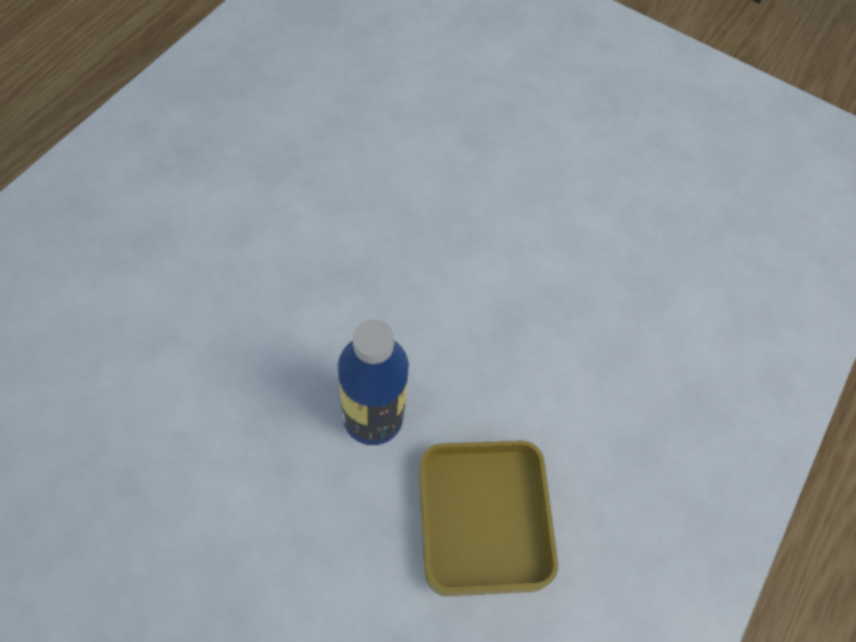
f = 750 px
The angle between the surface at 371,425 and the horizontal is 90 degrees.
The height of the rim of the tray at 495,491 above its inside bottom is 21 mm.
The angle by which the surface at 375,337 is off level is 0 degrees.
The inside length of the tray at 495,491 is 118 mm.
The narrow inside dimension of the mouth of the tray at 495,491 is 102 mm.
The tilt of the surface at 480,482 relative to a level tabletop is 0 degrees.
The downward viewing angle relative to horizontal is 63 degrees.
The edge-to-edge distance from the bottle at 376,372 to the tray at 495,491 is 34 mm.
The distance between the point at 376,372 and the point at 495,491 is 183 mm.
